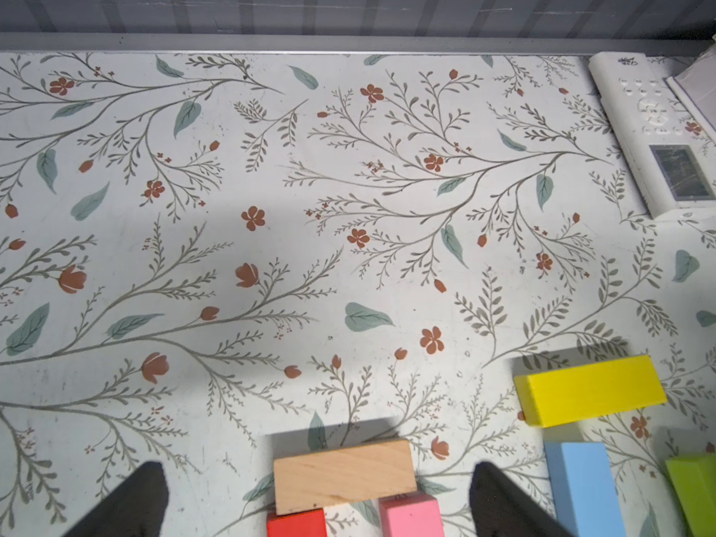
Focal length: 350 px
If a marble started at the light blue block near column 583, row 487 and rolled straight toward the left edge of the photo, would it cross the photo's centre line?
yes
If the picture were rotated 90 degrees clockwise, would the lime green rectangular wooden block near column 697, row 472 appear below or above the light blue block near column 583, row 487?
below
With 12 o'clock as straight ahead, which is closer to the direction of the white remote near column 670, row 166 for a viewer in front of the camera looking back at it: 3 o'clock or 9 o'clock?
9 o'clock
